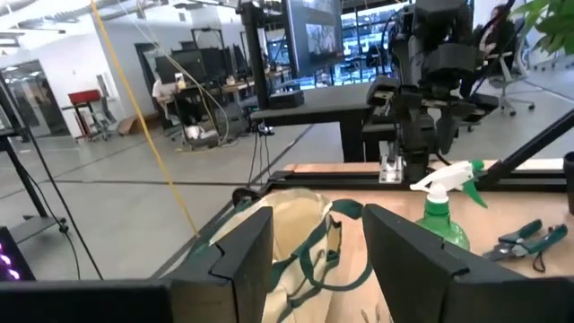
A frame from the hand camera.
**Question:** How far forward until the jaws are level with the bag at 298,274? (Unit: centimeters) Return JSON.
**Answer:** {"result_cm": 14}

